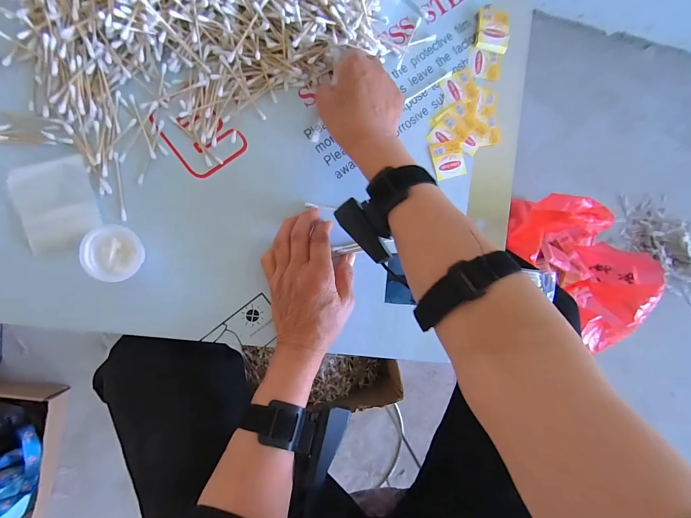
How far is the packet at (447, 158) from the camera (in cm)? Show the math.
Edges: (444, 142), (452, 177)
Actual size: about 4.5 cm
Size in pixels = sqrt((452 - 444)^2 + (177 - 142)^2) = 36 px
Focal length: about 310 px
Depth = focal length * actual size / size in pixels = 310 * 4.5 / 36 = 38.8 cm
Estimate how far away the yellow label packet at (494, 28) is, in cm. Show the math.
Edges: (491, 7), (491, 52)
Actual size: about 5.5 cm
Size in pixels = 52 - 7 = 45 px
Depth = focal length * actual size / size in pixels = 310 * 5.5 / 45 = 37.9 cm
